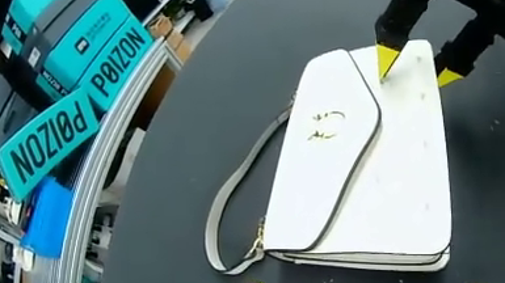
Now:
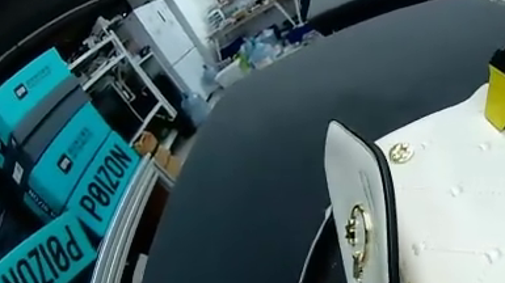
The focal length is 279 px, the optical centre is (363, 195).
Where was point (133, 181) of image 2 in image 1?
[143, 61]
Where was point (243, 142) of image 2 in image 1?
[244, 44]
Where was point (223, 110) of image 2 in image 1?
[237, 11]
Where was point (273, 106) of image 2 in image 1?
[277, 18]
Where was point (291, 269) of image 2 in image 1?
[250, 149]
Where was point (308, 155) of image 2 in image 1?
[289, 67]
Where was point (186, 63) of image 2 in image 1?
out of view
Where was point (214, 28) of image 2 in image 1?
out of view
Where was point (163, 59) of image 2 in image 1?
out of view
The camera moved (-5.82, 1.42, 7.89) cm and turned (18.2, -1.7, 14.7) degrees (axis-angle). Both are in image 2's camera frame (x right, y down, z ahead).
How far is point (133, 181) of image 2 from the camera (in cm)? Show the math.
Match in image 1: (143, 61)
Lens distortion: too large to triangulate
Depth by eye ≈ 65.0 cm
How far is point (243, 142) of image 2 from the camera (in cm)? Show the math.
Match in image 1: (244, 44)
Lens distortion: too large to triangulate
Depth by eye ≈ 39.9 cm
